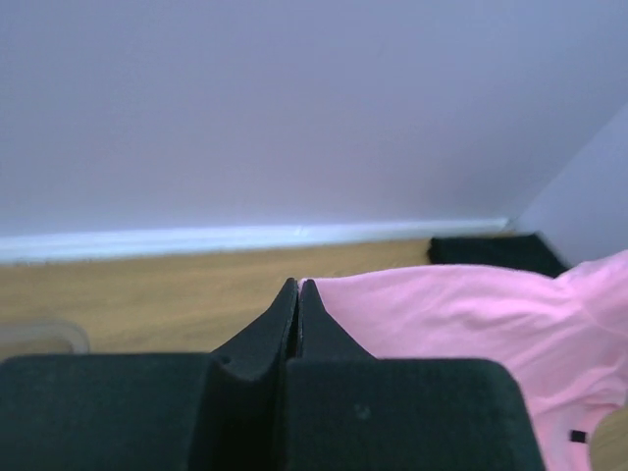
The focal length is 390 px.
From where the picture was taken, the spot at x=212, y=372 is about 3.7 centimetres away.
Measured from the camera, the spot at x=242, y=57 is 43.2 centimetres away.
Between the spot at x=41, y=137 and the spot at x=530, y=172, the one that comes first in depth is the spot at x=41, y=137.
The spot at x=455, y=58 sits 52.0 centimetres from the camera.
